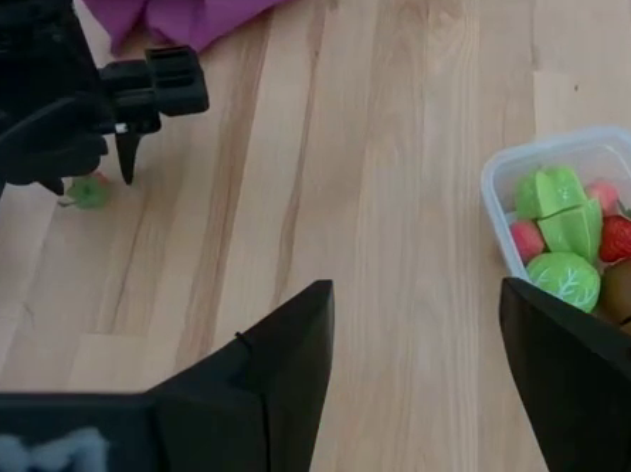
(1) What is the distance that the fingertips are from the red toy strawberry near <630, 228>? Answer in a sentence.
Solution: The red toy strawberry near <630, 228> is 10.5 inches away.
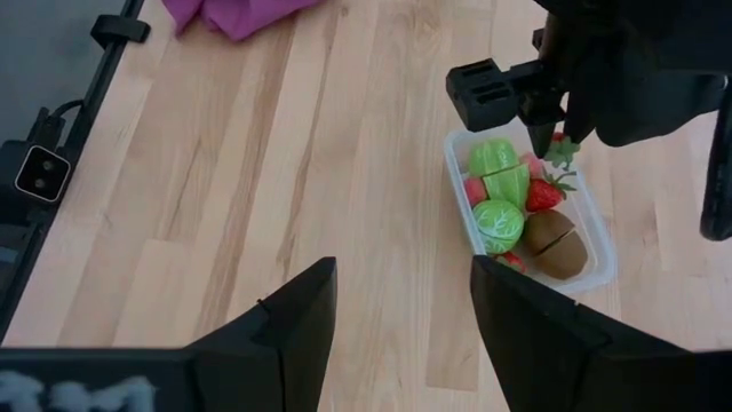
(2) What is the distance that the fingertips are from the red strawberry near <476, 192>? Answer in a sentence.
Solution: The red strawberry near <476, 192> is 10.6 inches away.
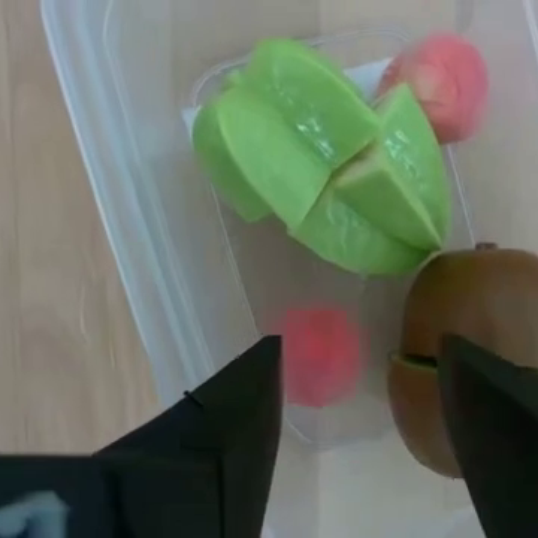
(3) What is the distance that the fingertips are from the small round pinkish-red toy fruit near <438, 66>? Answer in a sentence.
Solution: The small round pinkish-red toy fruit near <438, 66> is 3.2 inches away.
